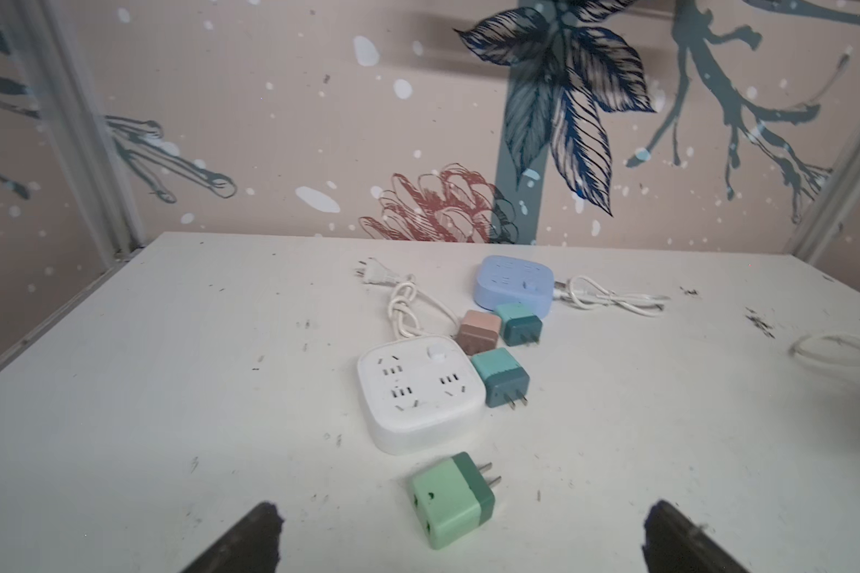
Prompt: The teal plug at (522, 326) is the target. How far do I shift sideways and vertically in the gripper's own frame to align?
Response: Right: 72 mm / down: 108 mm.

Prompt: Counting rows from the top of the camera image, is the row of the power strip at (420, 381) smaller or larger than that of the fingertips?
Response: Smaller.

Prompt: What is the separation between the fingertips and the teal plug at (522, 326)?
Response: 314 mm.

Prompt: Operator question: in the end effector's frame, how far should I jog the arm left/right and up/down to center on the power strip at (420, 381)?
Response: Left: 30 mm / down: 103 mm.

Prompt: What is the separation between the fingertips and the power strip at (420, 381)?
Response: 218 mm.

